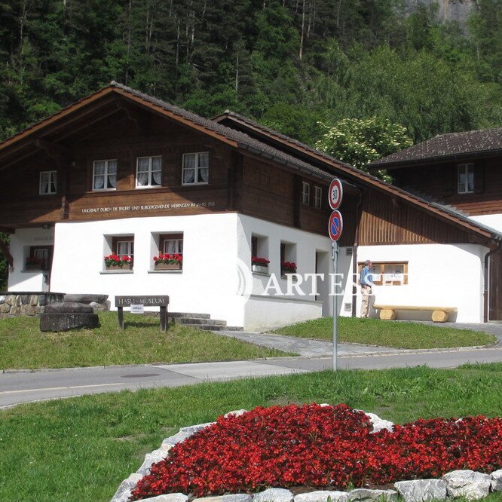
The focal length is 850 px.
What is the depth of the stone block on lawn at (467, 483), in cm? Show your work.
Opposite edges: (443, 480), (491, 480)
True size ≈ 35.9 cm
Size in pixels = 491 - 443 = 48 px
Distance from the camera = focal length * true size / size in pixels = 850 * 35.9 / 48 = 635.7 cm
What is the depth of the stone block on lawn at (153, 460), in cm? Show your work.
Opposite edges: (137, 473), (163, 448)
True size ≈ 31.4 cm
Size in pixels = sqrt((163 - 137)^2 + (473 - 448)^2) = 36 px
Distance from the camera = focal length * true size / size in pixels = 850 * 31.4 / 36 = 741.4 cm
